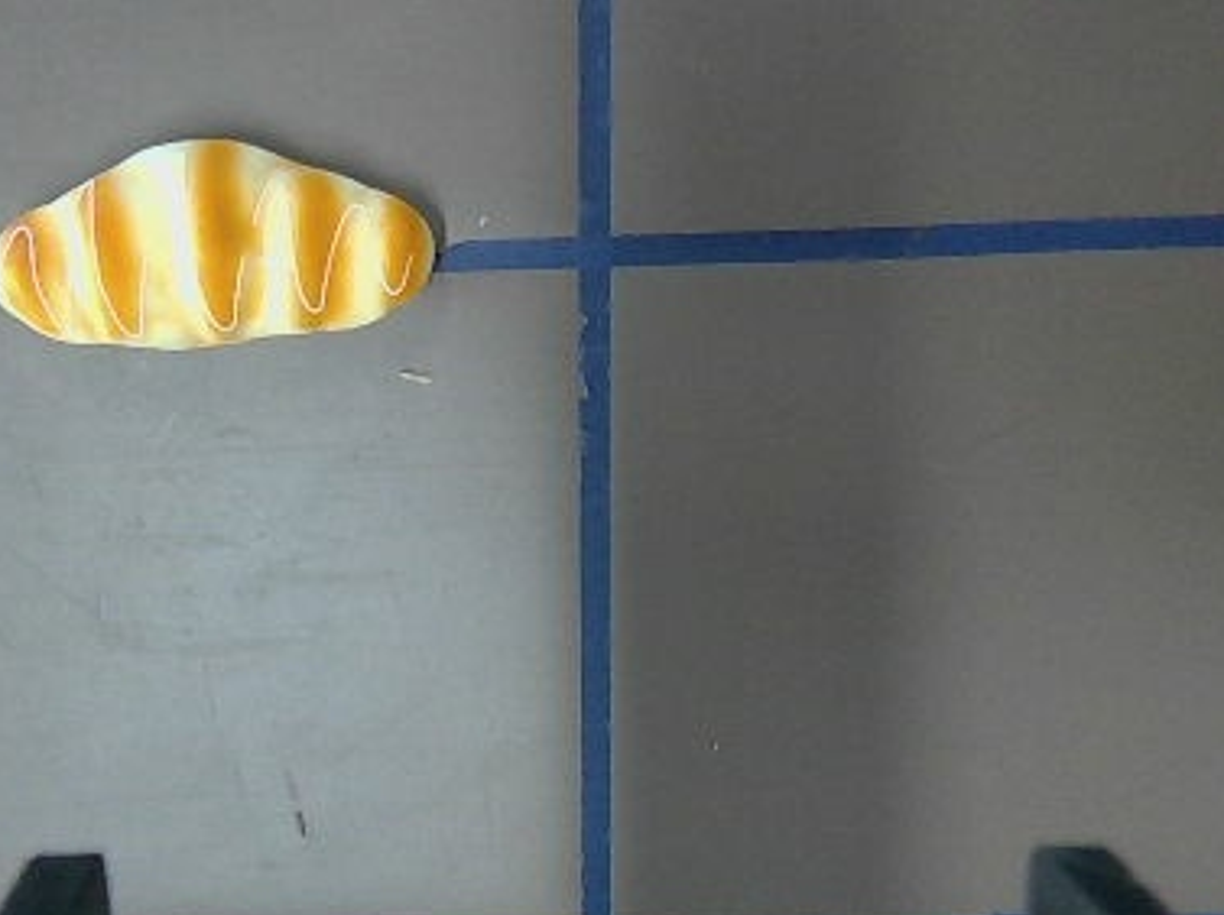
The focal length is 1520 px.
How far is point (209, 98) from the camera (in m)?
0.469
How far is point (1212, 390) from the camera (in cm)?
47.9
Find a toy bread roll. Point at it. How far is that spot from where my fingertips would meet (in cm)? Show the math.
Where the fingertips would meet: pixel (567, 879), depth ≈ 15.9 cm
Toy bread roll: pixel (212, 248), depth ≈ 45.1 cm
Forward = object depth - fingertip depth = 45.1 - 15.9 = 29.2 cm
Right of the fingertips ≈ -8.4 cm
Down from the fingertips ≈ -11.7 cm
Straight-line distance = sqrt(forward^2 + right^2 + down^2) = sqrt(29.2^2 + (-8.4)^2 + (-11.7)^2) = 32.6 cm
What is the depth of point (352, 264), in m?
0.453
